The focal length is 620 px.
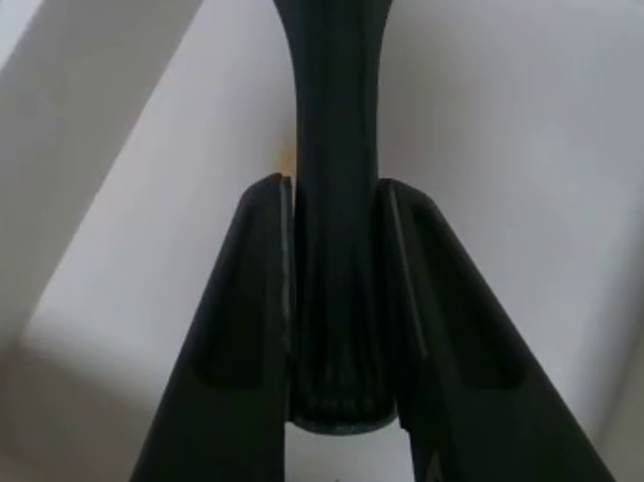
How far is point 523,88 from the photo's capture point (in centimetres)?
38.9

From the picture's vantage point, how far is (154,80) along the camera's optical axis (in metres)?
0.387

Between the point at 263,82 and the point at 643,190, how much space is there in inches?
9.57

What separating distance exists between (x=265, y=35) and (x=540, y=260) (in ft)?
0.734

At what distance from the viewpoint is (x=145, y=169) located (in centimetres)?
38.6

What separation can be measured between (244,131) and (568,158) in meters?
0.203

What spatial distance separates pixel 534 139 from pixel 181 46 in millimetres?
233

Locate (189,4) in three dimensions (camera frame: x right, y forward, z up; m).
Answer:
(-0.084, 0.382, 0.150)

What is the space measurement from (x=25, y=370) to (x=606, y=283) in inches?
13.85

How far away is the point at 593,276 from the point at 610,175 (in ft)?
0.207

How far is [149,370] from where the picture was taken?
0.368m

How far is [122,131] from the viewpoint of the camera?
37.5 cm

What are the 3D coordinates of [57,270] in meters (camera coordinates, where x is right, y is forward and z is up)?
(-0.163, 0.375, -0.018)

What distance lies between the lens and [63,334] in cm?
37.1

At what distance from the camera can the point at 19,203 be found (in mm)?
303

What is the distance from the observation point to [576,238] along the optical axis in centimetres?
38.4

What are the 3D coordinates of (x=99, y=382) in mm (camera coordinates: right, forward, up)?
(-133, 366, -84)

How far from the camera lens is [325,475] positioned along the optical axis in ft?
1.190
